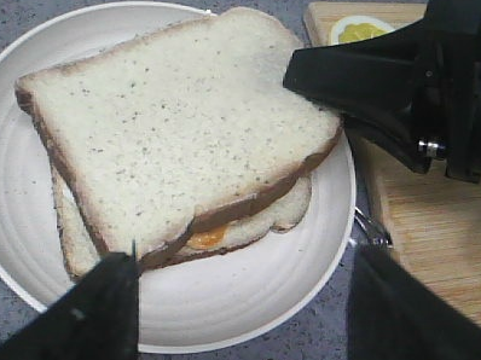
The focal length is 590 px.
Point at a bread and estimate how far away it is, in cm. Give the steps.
Pixel: (174, 133)
Opposite edges: (68, 183), (285, 67)
Apparent size = sqrt((285 - 68)^2 + (183 - 67)^2) = 246 px
Actual size ≈ 12.5 cm
Depth = focal length * actual size / apparent size = 590 * 12.5 / 246 = 30.0 cm
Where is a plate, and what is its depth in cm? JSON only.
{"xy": [220, 301], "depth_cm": 28.5}
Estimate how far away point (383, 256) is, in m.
0.109
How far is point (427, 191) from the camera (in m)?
0.340
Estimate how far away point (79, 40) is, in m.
0.328
